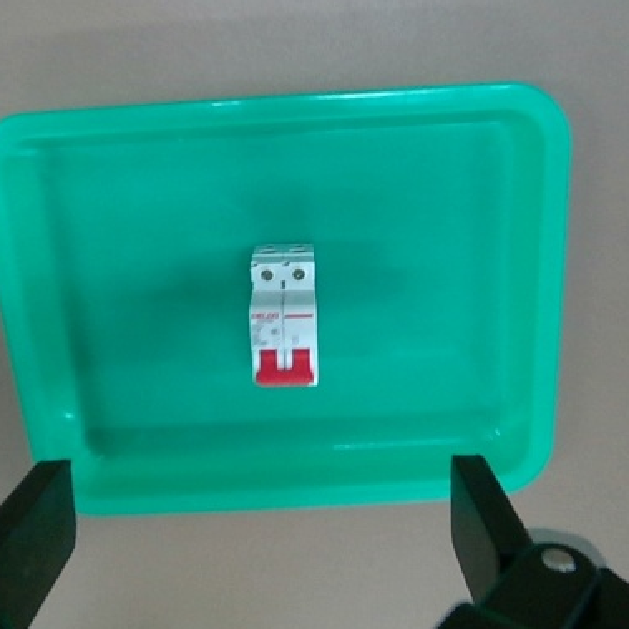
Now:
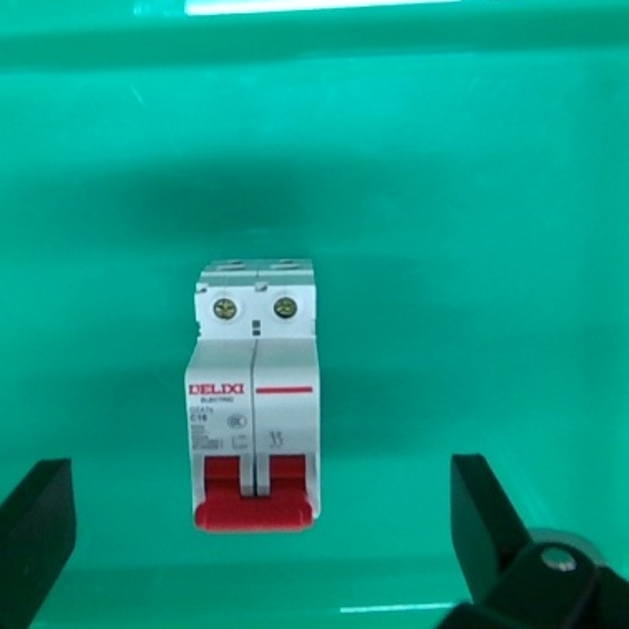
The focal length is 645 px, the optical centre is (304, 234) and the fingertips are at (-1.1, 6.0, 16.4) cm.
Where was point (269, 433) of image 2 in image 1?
[291, 338]
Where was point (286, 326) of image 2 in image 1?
[299, 283]
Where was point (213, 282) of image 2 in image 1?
[259, 260]
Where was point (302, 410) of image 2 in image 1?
[308, 326]
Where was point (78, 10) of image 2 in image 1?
[183, 118]
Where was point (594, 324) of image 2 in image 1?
[479, 276]
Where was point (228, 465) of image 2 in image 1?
[271, 353]
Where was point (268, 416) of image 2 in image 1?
[290, 329]
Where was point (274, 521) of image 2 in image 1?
[295, 380]
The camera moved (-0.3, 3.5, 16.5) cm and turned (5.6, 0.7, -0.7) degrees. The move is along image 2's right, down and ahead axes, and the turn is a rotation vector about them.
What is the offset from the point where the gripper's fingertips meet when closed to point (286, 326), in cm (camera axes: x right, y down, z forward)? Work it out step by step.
Match in image 1: (299, 283)
Lens distortion: small
With the camera's turn undone = (299, 283) rotated by (-5.6, -0.7, 0.7) degrees = (290, 347)
Shift in y = 347 − 326 = 21 px
Pixels from centre = 347 − 234 = 113 px
Depth = (focal length × move down − pixels from centre × move ahead) / shift = (645 × 3.5 − 113 × 16.5) / 21 = (2257.5 − 1864.5) / 21 = 393 / 21 = 18.7 cm
Right of the camera = (x − centre x) × depth / focal length = (286 − 304) × 18.7 / 645 = -0.5 cm
Down from the camera = (y − centre y) × depth / focal length = (326 − 234) × 18.7 / 645 = 2.7 cm
From the fingertips = (right, down, depth) − fingertips = (-0.5, 2.7, 18.7) − (-1.1, 6.0, 16.4) = (0.6, -3.3, 2.3) cm
If I closed now, would that point be between the fingertips? no
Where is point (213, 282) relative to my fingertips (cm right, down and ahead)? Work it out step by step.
Match in image 1: (259, 260)
Lens distortion: small
With the camera's turn undone = (259, 260) rotated by (-5.6, -0.7, 0.7) degrees = (250, 323)
Shift in y = 323 − 282 = 41 px
Pixels from centre = 323 − 234 = 89 px
Depth = (focal length × move down − pixels from centre × move ahead) / shift = (645 × 3.5 − 89 × 16.5) / 41 = (2257.5 − 1468.5) / 41 = 789 / 41 = 19.2 cm
Right of the camera = (x − centre x) × depth / focal length = (213 − 304) × 19.2 / 645 = -2.7 cm
Down from the camera = (y − centre y) × depth / focal length = (282 − 234) × 19.2 / 645 = 1.4 cm
From the fingertips = (right, down, depth) − fingertips = (-2.7, 1.4, 19.2) − (-1.1, 6.0, 16.4) = (-1.6, -4.6, 2.8) cm
If I closed now, would that point be between the fingertips? no
